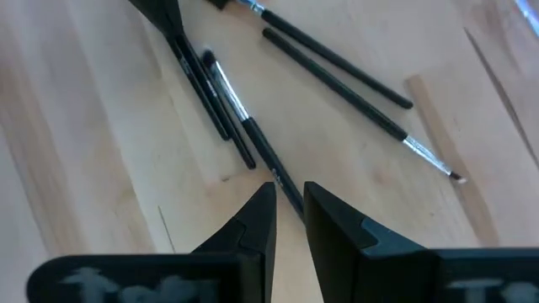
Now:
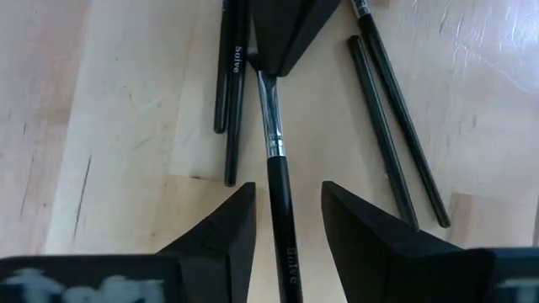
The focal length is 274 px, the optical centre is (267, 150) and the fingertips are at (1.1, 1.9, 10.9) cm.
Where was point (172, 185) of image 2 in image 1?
[214, 192]
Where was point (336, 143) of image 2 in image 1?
[303, 106]
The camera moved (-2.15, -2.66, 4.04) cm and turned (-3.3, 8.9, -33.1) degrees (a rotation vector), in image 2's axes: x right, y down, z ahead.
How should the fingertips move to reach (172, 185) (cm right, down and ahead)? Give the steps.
Same point in image 1: (214, 192)
Lens distortion: small
Without the rotation = (214, 192) rotated by (3.3, -8.9, 33.1) degrees = (160, 129)
Parallax in y = 129 - 185 = -56 px
Pixels from centre = 129 - 150 = -21 px
Depth = (focal length * move down - pixels from centre * move ahead) / parallax = (274 * (-2.66) - (-21) * 4.04) / (-56) = (-728.84 - (-84.84)) / (-56) = -644 / (-56) = 11.5 cm
Right of the camera = (x - centre x) * depth / focal length = (172 - 267) * 11.5 / 274 = -4.0 cm
Down from the camera = (y - centre y) * depth / focal length = (185 - 150) * 11.5 / 274 = 1.5 cm
From the fingertips = (right, down, depth) - fingertips = (-4.0, 1.5, 11.5) - (1.1, 1.9, 10.9) = (-5.1, -0.4, 0.6) cm
Is that point where the fingertips would close? no
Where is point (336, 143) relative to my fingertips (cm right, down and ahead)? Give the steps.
Same point in image 1: (303, 106)
Lens distortion: small
Without the rotation = (303, 106) rotated by (3.3, -8.9, 33.1) degrees = (285, 106)
Parallax in x = 285 - 336 = -51 px
Pixels from centre = 285 - 267 = 18 px
Depth = (focal length * move right - pixels from centre * move ahead) / parallax = (274 * (-2.15) - 18 * 4.04) / (-51) = (-589.1 - 72.72) / (-51) = -661.82 / (-51) = 13.0 cm
Right of the camera = (x - centre x) * depth / focal length = (336 - 267) * 13.0 / 274 = 3.3 cm
Down from the camera = (y - centre y) * depth / focal length = (143 - 150) * 13.0 / 274 = -0.3 cm
From the fingertips = (right, down, depth) - fingertips = (3.3, -0.3, 13.0) - (1.1, 1.9, 10.9) = (2.2, -2.2, 2.1) cm
Is that point where the fingertips would close? no
